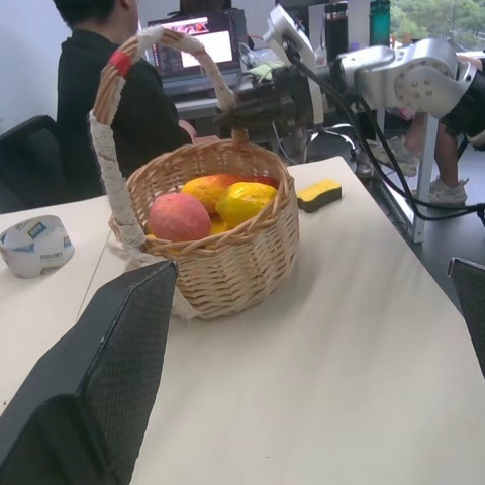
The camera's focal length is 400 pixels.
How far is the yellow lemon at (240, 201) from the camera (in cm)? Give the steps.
Real size ~ 6.2 cm
Opposite edges: (219, 214), (268, 186)
Apparent size = sqrt((268 - 219)**2 + (214 - 186)**2) = 56 px
Depth = focal length * real size / apparent size = 400 * 6.2 / 56 = 44.3 cm
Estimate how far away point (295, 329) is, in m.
0.404
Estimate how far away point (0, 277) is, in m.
0.586
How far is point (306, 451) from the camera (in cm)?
30.2
